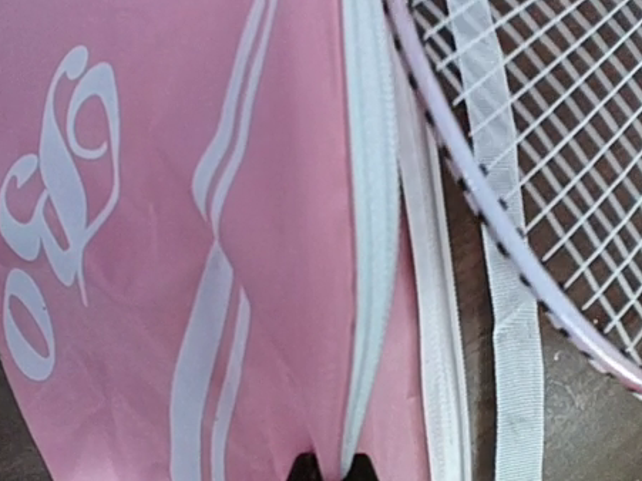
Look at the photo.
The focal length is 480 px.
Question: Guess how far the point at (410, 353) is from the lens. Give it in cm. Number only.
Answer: 15.7

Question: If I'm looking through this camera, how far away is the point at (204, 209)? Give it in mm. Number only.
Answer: 156

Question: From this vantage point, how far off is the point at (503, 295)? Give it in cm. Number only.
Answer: 16.2

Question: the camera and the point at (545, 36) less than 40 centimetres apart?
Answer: yes

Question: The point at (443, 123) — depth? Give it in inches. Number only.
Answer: 6.0

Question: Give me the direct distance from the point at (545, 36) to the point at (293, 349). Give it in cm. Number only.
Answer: 15.7

